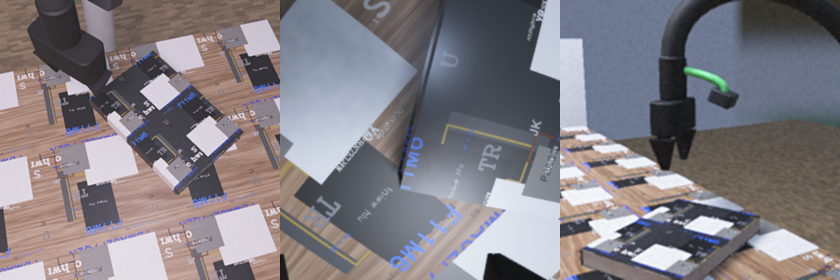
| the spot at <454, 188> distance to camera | 0.192 m |
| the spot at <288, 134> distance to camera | 0.198 m |
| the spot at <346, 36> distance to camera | 0.187 m |
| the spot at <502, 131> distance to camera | 0.186 m |
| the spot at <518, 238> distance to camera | 0.237 m |
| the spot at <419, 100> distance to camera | 0.201 m |
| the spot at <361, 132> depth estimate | 0.203 m |
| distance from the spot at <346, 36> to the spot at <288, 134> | 0.068 m |
